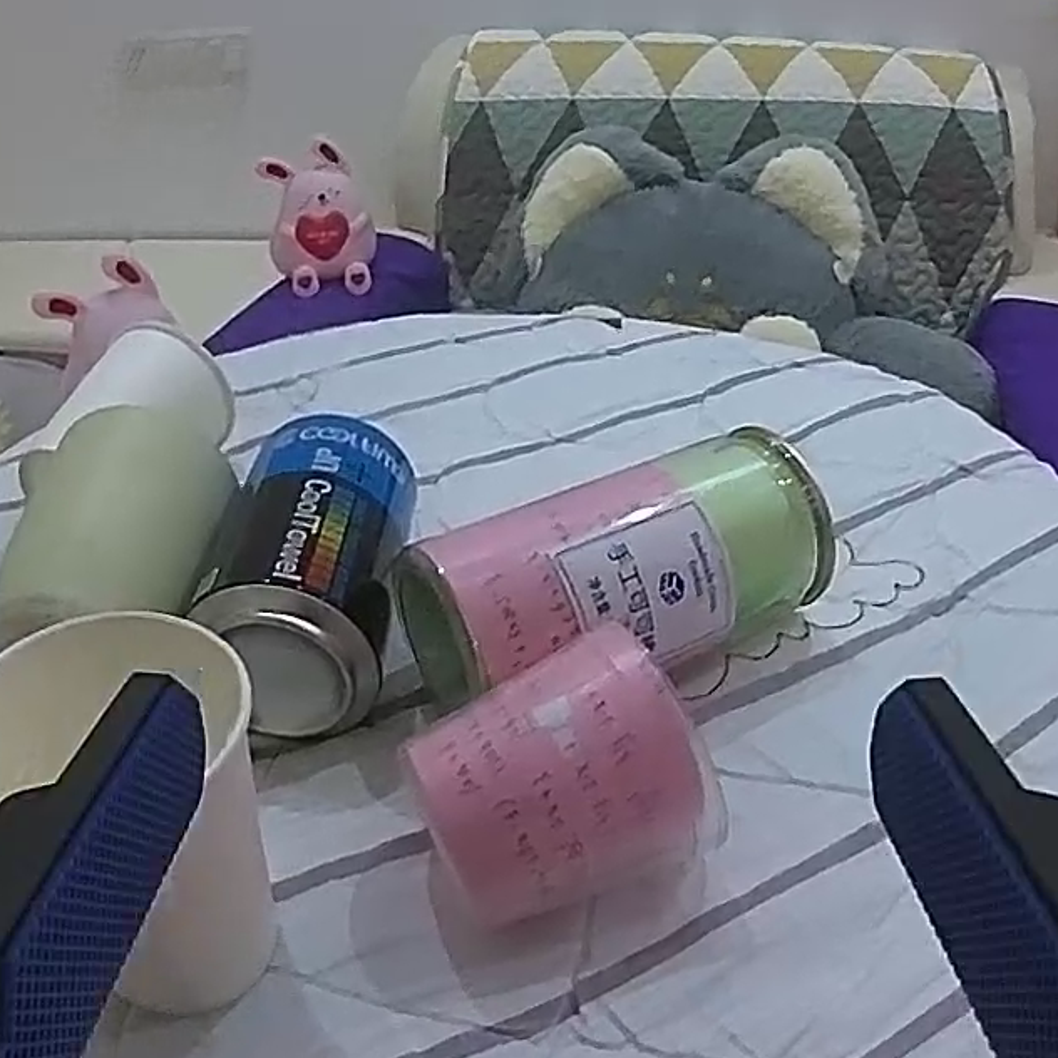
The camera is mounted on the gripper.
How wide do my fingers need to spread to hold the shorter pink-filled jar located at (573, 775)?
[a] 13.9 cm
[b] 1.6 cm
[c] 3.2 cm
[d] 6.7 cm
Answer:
d
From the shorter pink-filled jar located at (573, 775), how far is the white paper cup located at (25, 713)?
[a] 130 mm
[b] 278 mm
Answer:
a
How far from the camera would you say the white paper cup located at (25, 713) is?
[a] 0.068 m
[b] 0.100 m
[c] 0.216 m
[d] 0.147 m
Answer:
c
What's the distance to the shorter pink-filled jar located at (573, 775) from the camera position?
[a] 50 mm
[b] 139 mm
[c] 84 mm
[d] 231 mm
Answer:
d
